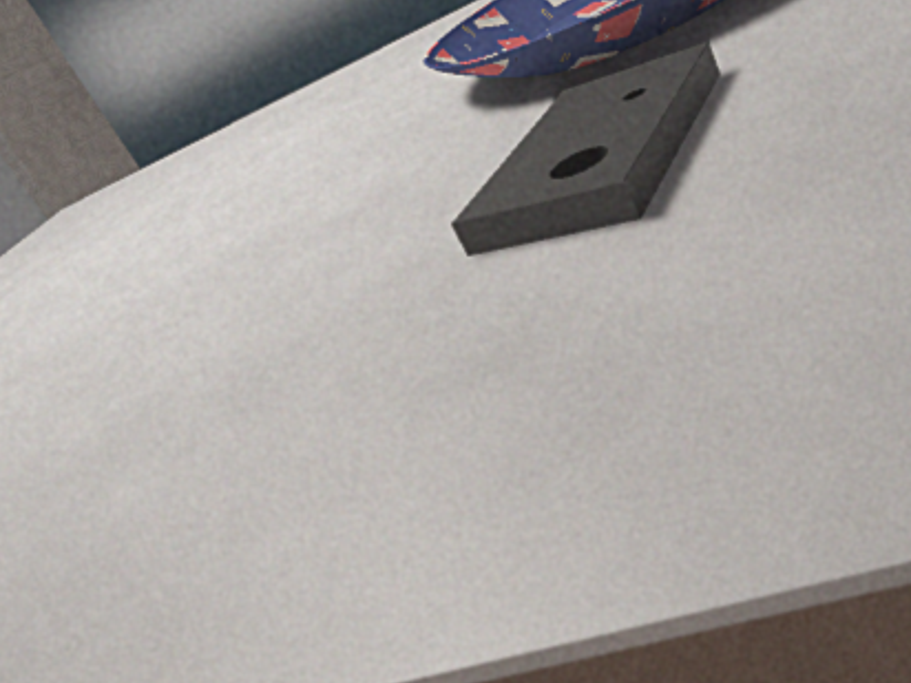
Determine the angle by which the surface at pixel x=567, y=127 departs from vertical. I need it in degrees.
Approximately 90 degrees.
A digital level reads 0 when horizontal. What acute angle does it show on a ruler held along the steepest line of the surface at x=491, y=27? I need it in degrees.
Approximately 34 degrees.
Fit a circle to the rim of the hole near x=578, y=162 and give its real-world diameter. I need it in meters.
Approximately 0.02 m.
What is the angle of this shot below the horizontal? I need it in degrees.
Approximately 26 degrees.
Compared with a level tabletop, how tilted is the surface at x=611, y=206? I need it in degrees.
Approximately 90 degrees.
